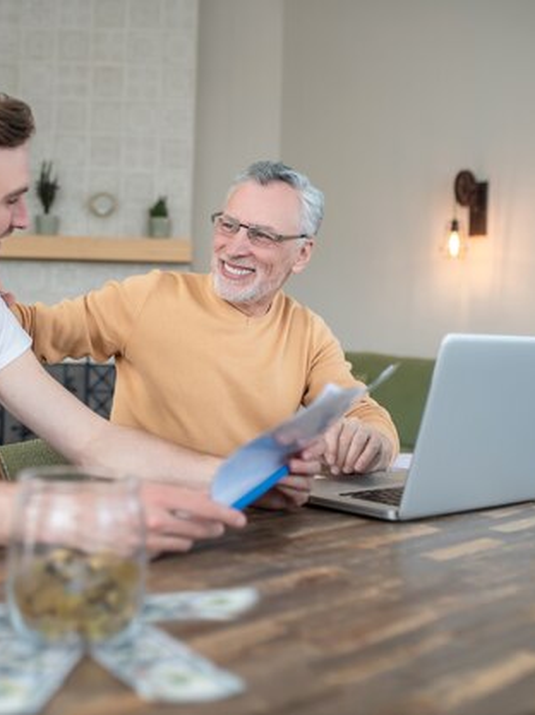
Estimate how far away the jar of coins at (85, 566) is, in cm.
78.8
